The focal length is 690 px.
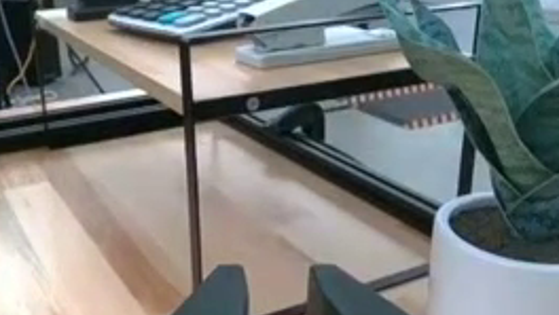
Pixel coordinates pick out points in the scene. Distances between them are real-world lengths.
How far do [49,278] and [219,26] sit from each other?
0.22 metres

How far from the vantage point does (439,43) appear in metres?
0.33

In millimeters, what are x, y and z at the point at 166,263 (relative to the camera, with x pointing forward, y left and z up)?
(503, 85, -79)

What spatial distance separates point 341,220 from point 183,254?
0.459 feet

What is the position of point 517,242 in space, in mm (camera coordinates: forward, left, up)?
(385, -128, -46)

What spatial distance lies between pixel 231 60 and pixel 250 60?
0.02 metres

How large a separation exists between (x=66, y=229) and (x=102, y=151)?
0.20 meters

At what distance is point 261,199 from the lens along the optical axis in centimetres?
61.8

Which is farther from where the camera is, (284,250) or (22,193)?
(22,193)

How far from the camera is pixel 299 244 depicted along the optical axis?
0.54 meters

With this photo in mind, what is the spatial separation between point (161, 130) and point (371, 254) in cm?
38.4

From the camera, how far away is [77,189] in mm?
639

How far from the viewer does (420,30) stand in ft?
1.04

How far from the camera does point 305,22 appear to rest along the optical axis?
42.7cm

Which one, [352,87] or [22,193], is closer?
[352,87]

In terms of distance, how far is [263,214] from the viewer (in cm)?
58.7

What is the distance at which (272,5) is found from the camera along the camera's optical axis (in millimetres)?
426

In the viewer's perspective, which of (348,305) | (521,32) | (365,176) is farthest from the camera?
(365,176)

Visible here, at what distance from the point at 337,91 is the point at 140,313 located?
0.19m

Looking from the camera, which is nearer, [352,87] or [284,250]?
[352,87]

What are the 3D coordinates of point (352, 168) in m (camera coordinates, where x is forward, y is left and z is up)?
(0.645, -0.066, -0.010)

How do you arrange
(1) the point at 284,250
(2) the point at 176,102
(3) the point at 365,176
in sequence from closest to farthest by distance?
(2) the point at 176,102, (1) the point at 284,250, (3) the point at 365,176

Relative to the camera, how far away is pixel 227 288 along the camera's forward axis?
9.4cm
